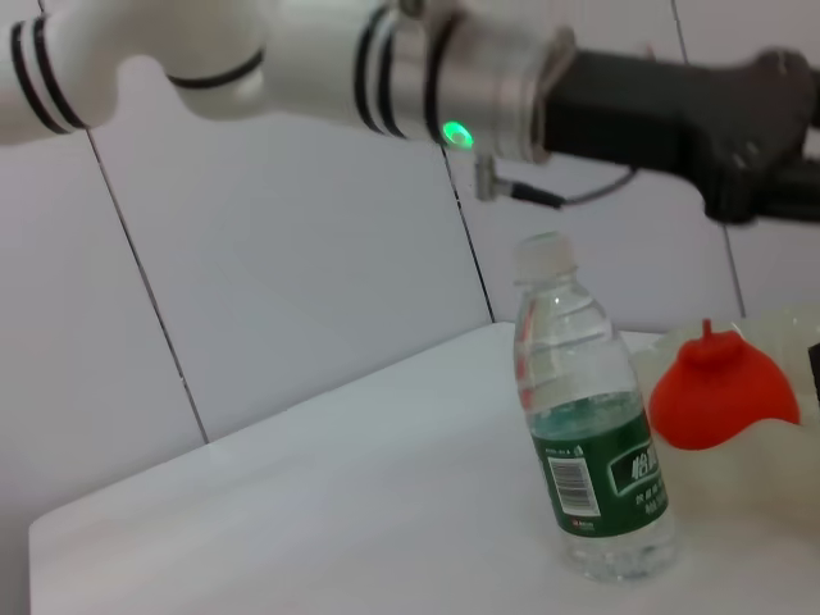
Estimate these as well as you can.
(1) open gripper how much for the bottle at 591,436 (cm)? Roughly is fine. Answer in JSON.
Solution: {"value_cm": 6}
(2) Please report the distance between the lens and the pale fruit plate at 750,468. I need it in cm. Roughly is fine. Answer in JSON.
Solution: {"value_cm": 40}
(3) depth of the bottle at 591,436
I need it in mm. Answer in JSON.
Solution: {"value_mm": 378}
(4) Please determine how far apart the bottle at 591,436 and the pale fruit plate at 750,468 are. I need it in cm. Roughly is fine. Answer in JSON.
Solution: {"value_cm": 9}
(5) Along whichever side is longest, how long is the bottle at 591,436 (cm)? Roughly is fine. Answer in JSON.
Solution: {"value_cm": 18}
